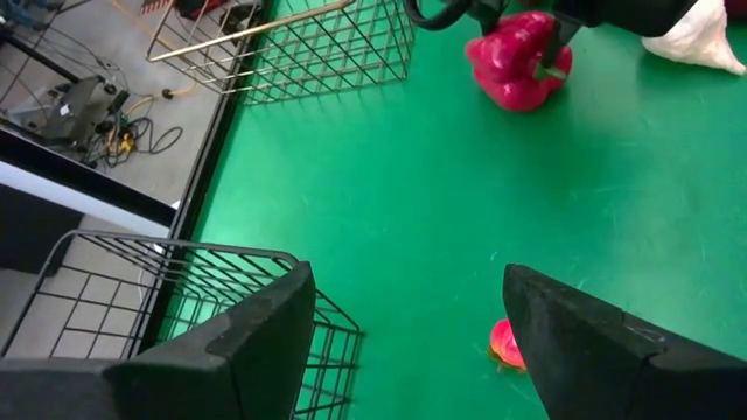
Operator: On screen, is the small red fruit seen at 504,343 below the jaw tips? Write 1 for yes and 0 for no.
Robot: 1
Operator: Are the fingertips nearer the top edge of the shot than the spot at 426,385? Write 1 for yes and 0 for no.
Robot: 1
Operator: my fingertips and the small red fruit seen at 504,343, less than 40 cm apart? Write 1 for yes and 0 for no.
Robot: 1
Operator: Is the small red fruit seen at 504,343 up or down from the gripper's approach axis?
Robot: down
